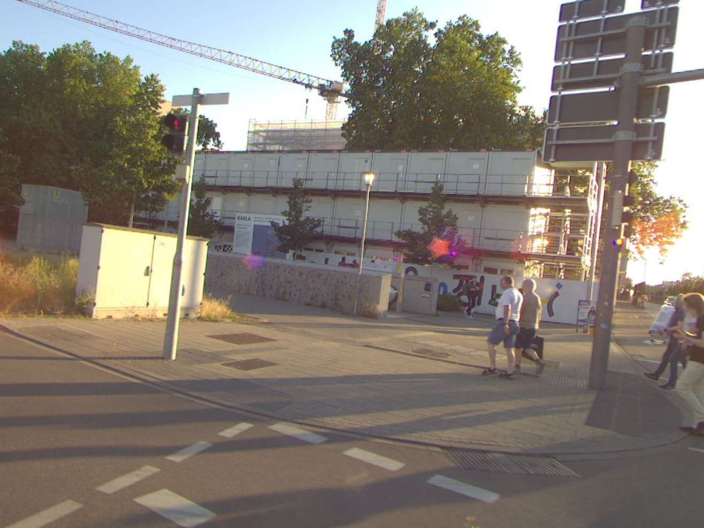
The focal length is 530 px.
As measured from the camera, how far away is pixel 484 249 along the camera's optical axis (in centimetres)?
2966

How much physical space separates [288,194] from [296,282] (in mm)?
17845

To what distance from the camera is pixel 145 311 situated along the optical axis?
10.5 m

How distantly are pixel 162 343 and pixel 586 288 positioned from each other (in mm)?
21988

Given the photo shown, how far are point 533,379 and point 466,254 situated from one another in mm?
20851

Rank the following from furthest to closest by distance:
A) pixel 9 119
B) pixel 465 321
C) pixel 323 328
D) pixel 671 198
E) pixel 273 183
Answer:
pixel 9 119
pixel 671 198
pixel 273 183
pixel 465 321
pixel 323 328

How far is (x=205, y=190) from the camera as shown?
36202 mm

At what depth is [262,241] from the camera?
3526 cm

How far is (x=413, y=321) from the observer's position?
19348 millimetres

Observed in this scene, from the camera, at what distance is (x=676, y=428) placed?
7.00m

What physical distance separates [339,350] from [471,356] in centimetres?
328

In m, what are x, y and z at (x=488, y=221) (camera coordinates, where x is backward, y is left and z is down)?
(-29.72, -7.55, -2.28)

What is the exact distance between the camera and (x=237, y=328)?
467 inches

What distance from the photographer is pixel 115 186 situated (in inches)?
555

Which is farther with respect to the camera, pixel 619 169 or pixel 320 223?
pixel 320 223

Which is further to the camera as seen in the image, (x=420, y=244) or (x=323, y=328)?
(x=420, y=244)

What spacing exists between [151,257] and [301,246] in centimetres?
2094

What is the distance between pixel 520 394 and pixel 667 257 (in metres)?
47.9

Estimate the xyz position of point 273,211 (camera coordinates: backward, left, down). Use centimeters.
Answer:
(-3715, 559, -362)

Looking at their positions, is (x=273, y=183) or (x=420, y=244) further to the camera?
(x=273, y=183)

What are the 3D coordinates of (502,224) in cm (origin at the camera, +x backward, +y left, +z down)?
(-2933, -822, -208)

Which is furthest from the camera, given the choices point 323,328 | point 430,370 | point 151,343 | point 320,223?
point 320,223

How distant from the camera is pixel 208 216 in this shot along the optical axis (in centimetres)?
3644
